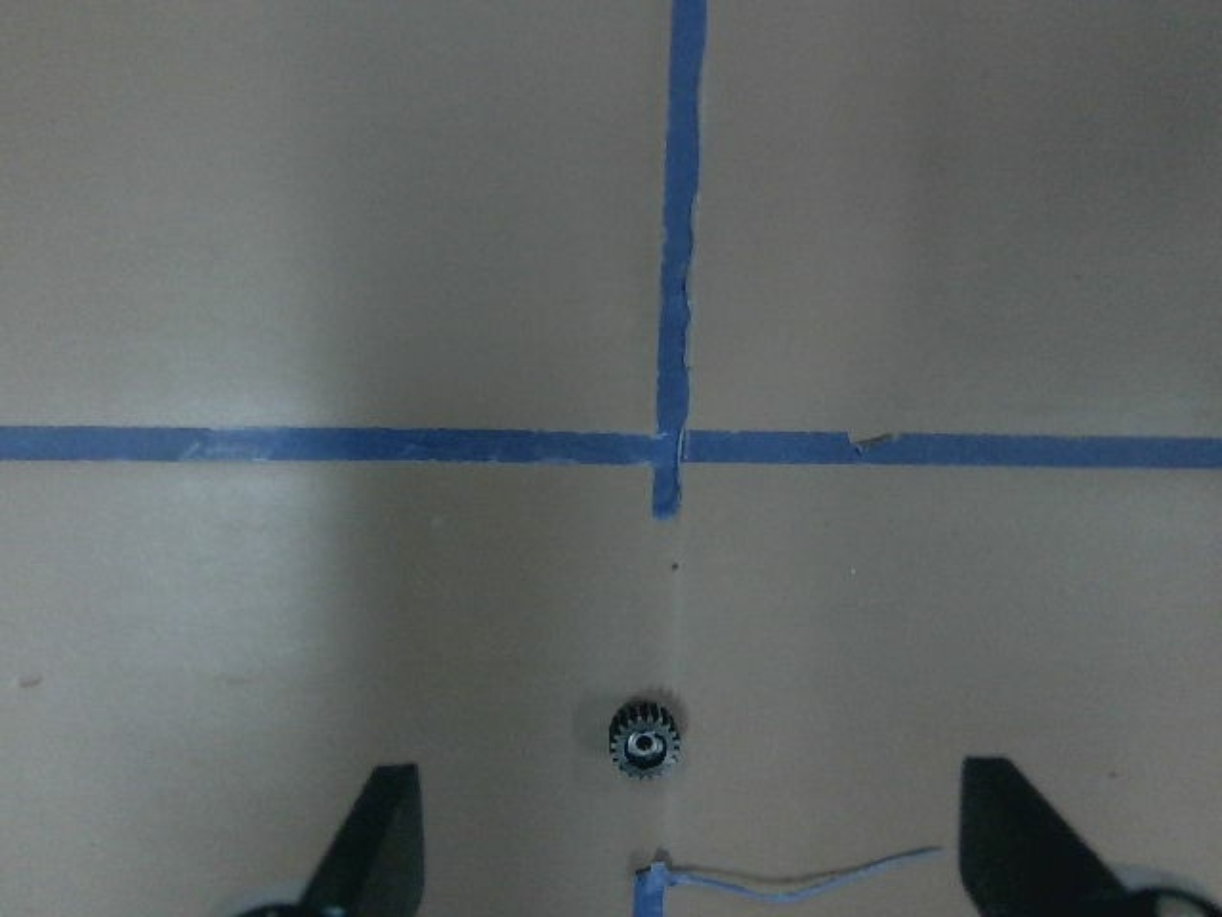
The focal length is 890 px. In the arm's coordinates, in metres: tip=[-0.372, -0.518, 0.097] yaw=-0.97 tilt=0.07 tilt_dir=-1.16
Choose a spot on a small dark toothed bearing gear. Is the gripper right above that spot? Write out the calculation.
Small dark toothed bearing gear: at (642, 725)
Where the gripper would land: (631, 599)
Offset right in the image ~ 0.002 m
Offset up in the image ~ -0.038 m
Image right, in the arm's axes = (cos(yaw), sin(yaw)) = (cos(-0.97), sin(-0.97)) = (0.565, -0.825)
Image up, in the arm's axes = (-sin(yaw), cos(yaw)) = (0.825, 0.565)
Move = offset right * image right + offset up * image up = 0.002 * (0.565, -0.825) + (-0.038) * (0.825, 0.565) = (-0.030, -0.023) m
Target = tip + move = (-0.372, -0.518) + (-0.030, -0.023) = (-0.402, -0.541) m
Length of the move = sqrt((-0.030)**2 + (-0.023)**2) = 0.038 m
Lined up (within 0.02 m)? 0.038 >= 0.02, so no
